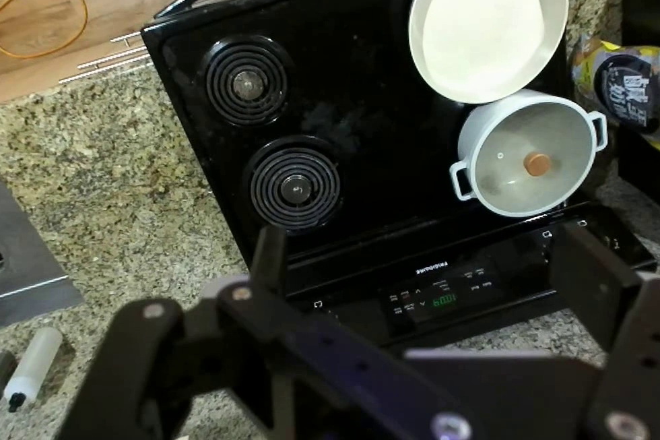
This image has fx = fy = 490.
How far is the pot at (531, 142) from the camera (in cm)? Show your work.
Actual size ≈ 25.6 cm
Opposite edges: (461, 130), (586, 176)
Apparent size = √((586 - 461)² + (176 - 130)²) = 133 px
Depth = focal length × actual size / apparent size = 490 × 25.6 / 133 = 94.3 cm
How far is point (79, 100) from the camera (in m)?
0.93
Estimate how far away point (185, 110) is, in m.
0.91
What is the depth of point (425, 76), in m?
0.89
